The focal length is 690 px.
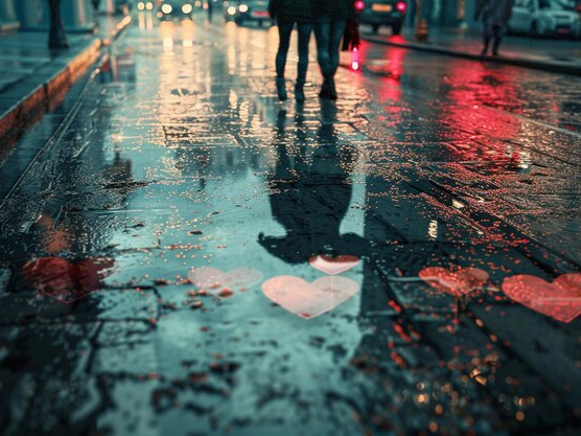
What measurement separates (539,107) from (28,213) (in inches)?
244

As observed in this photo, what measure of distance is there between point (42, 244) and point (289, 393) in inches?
66.3

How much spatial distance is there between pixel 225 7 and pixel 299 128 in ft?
134

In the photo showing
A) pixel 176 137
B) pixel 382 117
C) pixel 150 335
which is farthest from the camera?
pixel 382 117

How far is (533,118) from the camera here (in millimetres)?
6964

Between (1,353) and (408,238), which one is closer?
(1,353)

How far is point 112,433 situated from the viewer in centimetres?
167

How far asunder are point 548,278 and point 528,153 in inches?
108

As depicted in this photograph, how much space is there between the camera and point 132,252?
115 inches

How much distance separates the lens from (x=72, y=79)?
10.6 metres

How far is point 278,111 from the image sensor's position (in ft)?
23.5

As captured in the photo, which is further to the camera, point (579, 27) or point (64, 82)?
point (579, 27)

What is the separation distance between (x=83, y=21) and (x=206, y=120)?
26.5 meters

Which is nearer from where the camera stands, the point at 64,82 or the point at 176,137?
the point at 176,137

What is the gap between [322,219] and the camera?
11.4 feet

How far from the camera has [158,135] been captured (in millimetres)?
5769

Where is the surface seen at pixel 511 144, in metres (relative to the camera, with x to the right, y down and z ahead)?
(1.78, -0.59, 5.50)

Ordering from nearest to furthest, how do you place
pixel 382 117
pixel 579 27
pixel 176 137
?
pixel 176 137 → pixel 382 117 → pixel 579 27

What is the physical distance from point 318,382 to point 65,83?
9163 millimetres

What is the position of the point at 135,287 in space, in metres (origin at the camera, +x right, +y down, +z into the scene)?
(-0.57, 0.26, 2.55)

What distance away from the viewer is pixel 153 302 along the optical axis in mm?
2412

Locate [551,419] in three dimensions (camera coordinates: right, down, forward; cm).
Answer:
(66, 51, 173)

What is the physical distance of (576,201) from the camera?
12.5 feet
